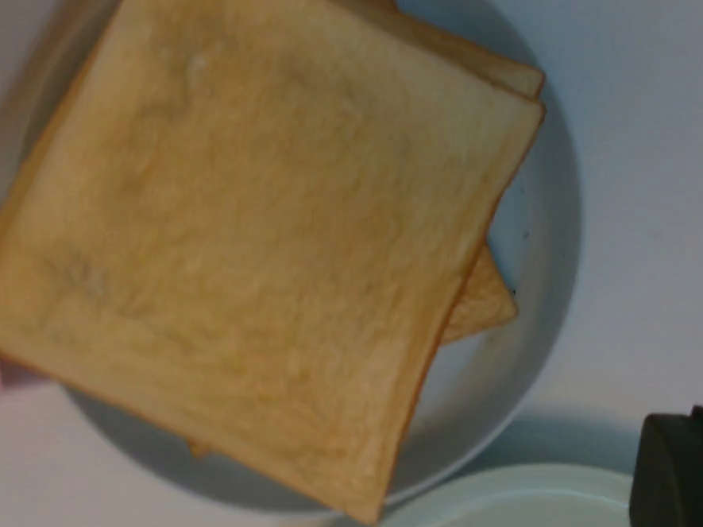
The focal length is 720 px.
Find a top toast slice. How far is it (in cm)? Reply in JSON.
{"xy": [256, 231], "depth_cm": 19.7}
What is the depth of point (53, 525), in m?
0.243
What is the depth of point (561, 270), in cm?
24.3
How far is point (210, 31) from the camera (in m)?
0.201
